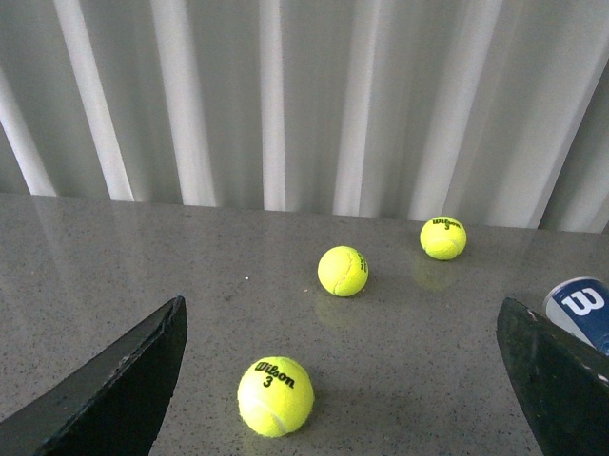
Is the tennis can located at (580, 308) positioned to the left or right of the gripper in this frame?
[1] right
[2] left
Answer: 1
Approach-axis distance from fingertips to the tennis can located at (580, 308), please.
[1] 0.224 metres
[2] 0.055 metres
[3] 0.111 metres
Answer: 1
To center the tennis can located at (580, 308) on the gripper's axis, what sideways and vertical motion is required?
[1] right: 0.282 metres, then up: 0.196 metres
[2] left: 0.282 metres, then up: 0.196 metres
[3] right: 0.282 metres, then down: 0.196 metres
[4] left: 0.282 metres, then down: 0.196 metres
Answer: 3
